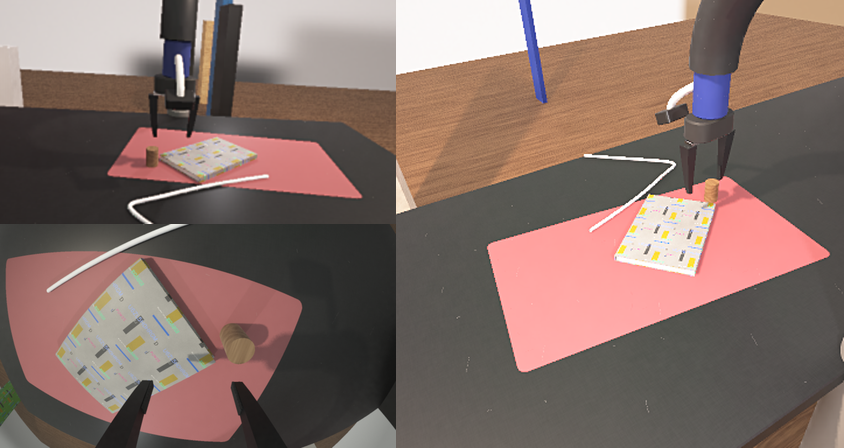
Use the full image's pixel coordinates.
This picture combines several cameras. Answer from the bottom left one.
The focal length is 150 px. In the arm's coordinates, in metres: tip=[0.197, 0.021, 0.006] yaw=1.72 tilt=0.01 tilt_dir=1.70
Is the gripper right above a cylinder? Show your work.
Cylinder: at (237, 344)
Spot straight below the gripper: (192, 357)
Offset right in the picture ≈ 0.039 m
Offset up in the picture ≈ 0.031 m
Picture right, in the arm's axes = (cos(yaw), sin(yaw)) = (cos(1.72), sin(1.72)) = (-0.149, 0.989)
Picture up, in the arm's axes = (-sin(yaw), cos(yaw)) = (-0.989, -0.149)
Move = offset right × picture right + offset up × picture up = 0.039 × (-0.149, 0.989) + 0.031 × (-0.989, -0.149) = (-0.036, 0.034) m
Goal = tip + move = (0.197, 0.021) + (-0.036, 0.034) = (0.161, 0.055) m
Distance to move = √((-0.036)² + 0.034²) = 0.050 m
Lined up (within 0.02 m)? 0.050 ≥ 0.02, so no
